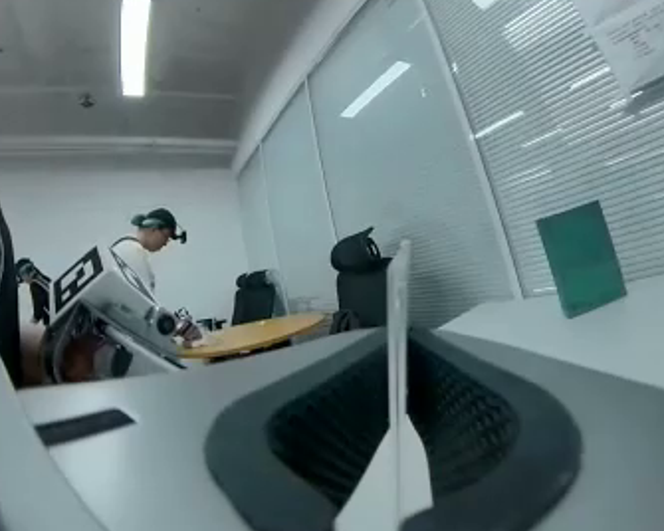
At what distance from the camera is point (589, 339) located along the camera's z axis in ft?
1.527

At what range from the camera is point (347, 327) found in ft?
4.013

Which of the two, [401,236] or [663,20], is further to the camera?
[401,236]

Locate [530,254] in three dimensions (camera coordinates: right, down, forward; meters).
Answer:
(0.661, -0.007, 0.877)

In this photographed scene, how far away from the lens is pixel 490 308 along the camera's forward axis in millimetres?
981

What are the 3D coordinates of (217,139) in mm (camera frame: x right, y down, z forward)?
(-1553, -1541, 3670)

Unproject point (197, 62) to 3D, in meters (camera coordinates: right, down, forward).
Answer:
(-1.703, -2.209, 2.942)

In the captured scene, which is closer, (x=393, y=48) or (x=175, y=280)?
(x=393, y=48)

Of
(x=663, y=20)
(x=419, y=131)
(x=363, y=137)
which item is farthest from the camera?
(x=363, y=137)

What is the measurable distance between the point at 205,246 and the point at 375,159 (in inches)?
115.23

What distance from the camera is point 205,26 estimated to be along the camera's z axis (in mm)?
2468

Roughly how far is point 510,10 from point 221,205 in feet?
12.481

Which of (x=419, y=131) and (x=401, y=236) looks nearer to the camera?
(x=419, y=131)

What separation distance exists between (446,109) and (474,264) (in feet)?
2.102

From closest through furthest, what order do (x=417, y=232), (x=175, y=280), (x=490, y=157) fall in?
(x=490, y=157)
(x=417, y=232)
(x=175, y=280)

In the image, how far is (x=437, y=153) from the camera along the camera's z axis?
111.3 cm

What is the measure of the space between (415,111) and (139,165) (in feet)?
12.281

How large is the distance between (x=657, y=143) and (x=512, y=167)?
0.472 m

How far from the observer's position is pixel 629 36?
0.383m

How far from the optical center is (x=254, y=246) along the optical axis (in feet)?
11.603

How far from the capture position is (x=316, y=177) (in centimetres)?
201.4

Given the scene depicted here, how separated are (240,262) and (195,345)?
211.2 centimetres

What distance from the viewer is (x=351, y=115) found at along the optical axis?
156.5cm
